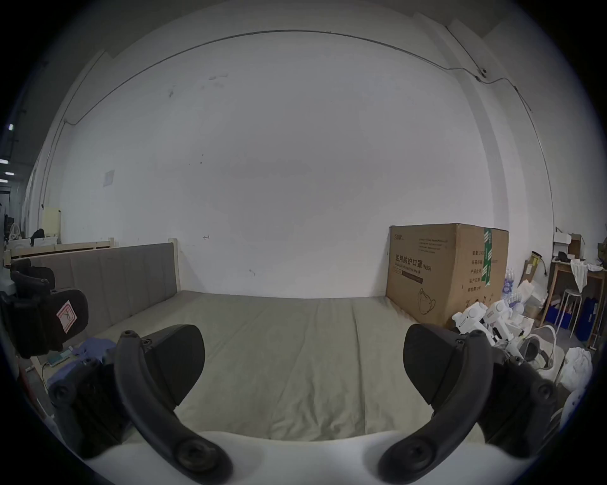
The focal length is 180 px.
Give the depth of the surface at [224, 129] relative to the camera. Answer: Maybe 1085 mm.
Give me the range from the camera to the surface at [437, 191]. Answer: The camera is 1102 mm from the surface at [437, 191].
What's the depth to the surface at [187, 109]? Answer: Looks like 1058 mm.
